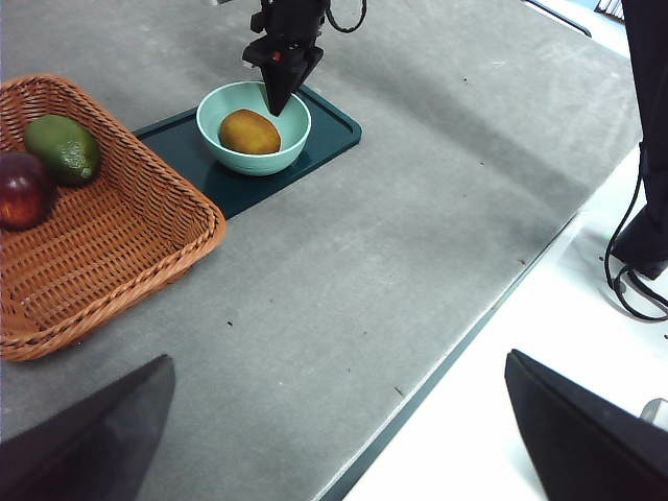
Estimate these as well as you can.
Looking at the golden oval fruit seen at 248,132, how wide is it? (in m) ~0.063 m
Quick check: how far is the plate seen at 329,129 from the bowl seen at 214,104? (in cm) ~14.9 cm
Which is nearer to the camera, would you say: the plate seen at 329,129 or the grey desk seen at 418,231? the grey desk
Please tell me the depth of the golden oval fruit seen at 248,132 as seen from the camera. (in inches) ~20.1 in
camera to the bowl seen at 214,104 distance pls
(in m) ~0.526 m
